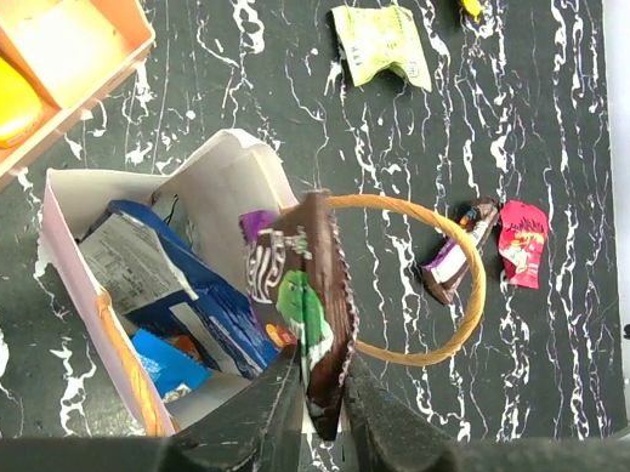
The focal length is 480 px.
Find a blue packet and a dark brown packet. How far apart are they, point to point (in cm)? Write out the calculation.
Blue packet: at (171, 369), depth ≈ 27.3 cm
Dark brown packet: at (295, 251), depth ≈ 13.1 cm
Gap across the image ≈ 9.7 cm
Depth gap = 27.3 − 13.1 = 14.2 cm
Total distance = √(gap across the image² + depth gap²) = √(9.7² + 14.2²) = 17.2 cm
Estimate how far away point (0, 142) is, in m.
0.280
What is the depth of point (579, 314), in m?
0.650
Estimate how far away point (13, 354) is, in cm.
32.4
